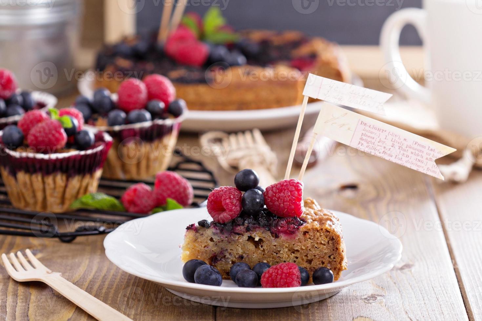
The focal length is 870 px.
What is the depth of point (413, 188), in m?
0.701
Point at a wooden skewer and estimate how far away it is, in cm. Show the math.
Location: (296, 138)
Opposite edges: (286, 178), (306, 96)
Size in the image = sqrt((306 - 286)^2 + (178 - 96)^2) = 84 px
Real size: about 5.4 cm
Depth = focal length * real size / size in the image = 870 * 5.4 / 84 = 55.9 cm
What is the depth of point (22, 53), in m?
0.869
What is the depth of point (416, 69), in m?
1.046
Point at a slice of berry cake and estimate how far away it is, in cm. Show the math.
Location: (266, 230)
Opposite edges: (187, 228), (341, 233)
Size in the image = sqrt((341 - 187)^2 + (233 - 228)^2) = 154 px
Real size: about 9.5 cm
Depth = focal length * real size / size in the image = 870 * 9.5 / 154 = 53.7 cm
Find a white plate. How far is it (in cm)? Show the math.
Location: (166, 265)
Opposite edges: (106, 253), (392, 265)
Size in the image = sqrt((392 - 106)^2 + (265 - 253)^2) = 286 px
Real size: about 17.6 cm
Depth = focal length * real size / size in the image = 870 * 17.6 / 286 = 53.5 cm
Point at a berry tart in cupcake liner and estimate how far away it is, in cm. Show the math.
Location: (136, 125)
Opposite edges: (136, 178), (137, 79)
Size in the image = sqrt((137 - 136)^2 + (178 - 79)^2) = 99 px
Real size: about 8.0 cm
Depth = focal length * real size / size in the image = 870 * 8.0 / 99 = 70.3 cm
